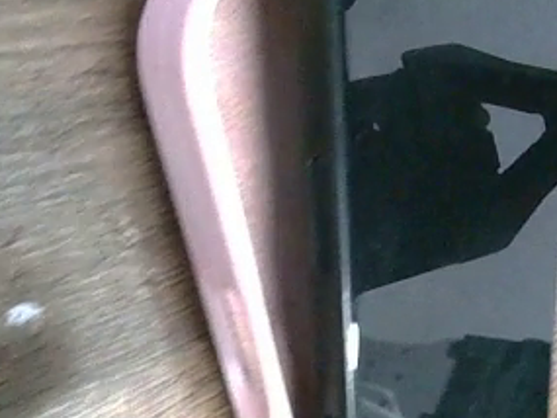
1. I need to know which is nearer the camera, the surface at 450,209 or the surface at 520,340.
The surface at 450,209, by the look of it.
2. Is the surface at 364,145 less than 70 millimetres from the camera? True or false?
False.
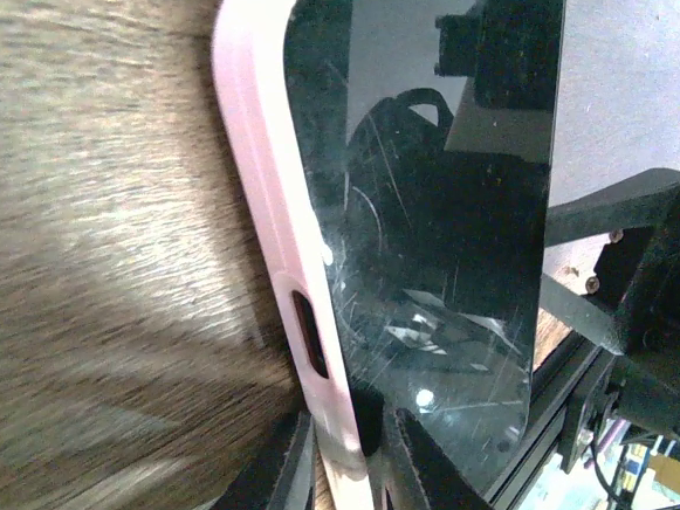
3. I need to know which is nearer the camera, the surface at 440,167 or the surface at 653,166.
The surface at 440,167, by the look of it.
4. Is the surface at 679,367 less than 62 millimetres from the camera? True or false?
False.
